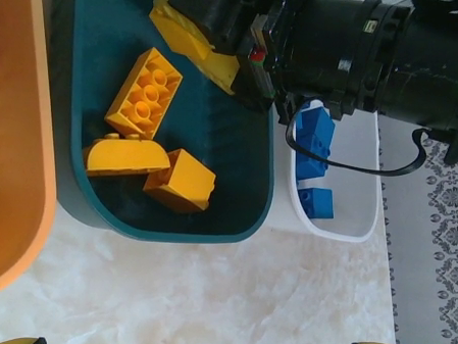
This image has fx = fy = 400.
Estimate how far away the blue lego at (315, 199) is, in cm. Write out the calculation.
True span ≈ 3.0 cm
Opposite edges: (315, 188), (316, 217)
Apparent span = √((316 − 315)² + (217 − 188)²) = 29 px
Distance = focal length × true span ÷ apparent span = 400 × 3.0 ÷ 29 = 41.4 cm
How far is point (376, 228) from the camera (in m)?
0.577
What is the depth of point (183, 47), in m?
0.284
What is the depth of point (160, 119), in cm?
29.1
